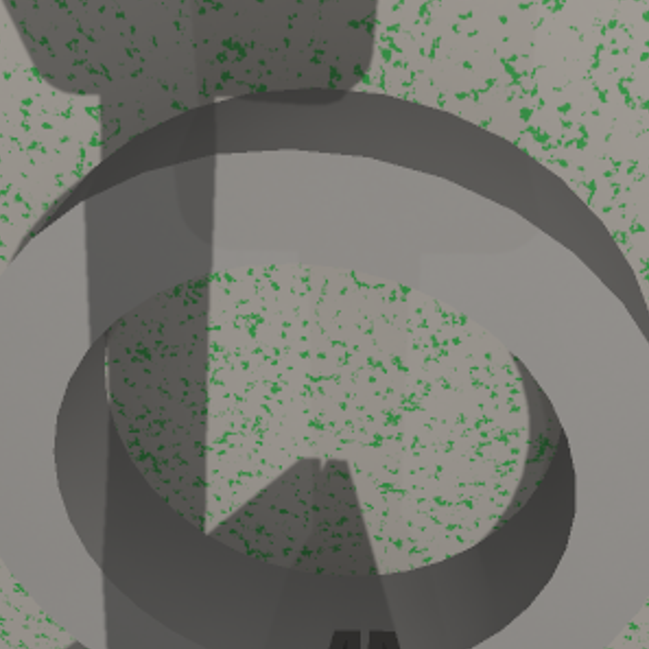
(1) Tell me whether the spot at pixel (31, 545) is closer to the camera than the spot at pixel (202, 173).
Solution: No
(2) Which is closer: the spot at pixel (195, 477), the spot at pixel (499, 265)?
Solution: Of the spot at pixel (195, 477) and the spot at pixel (499, 265), nearest the camera position is the spot at pixel (499, 265).
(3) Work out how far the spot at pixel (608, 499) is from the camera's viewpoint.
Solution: Along the camera's viewing axis, the spot at pixel (608, 499) is 5.5 inches out.
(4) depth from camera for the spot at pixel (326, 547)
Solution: The spot at pixel (326, 547) lies at roughly 7.2 inches from the camera.
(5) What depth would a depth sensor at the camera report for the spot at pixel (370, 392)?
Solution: The depth of the spot at pixel (370, 392) is 6.5 inches.
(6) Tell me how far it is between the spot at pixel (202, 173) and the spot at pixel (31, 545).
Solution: Taking depth into account, the spot at pixel (202, 173) and the spot at pixel (31, 545) are 2.8 inches apart.
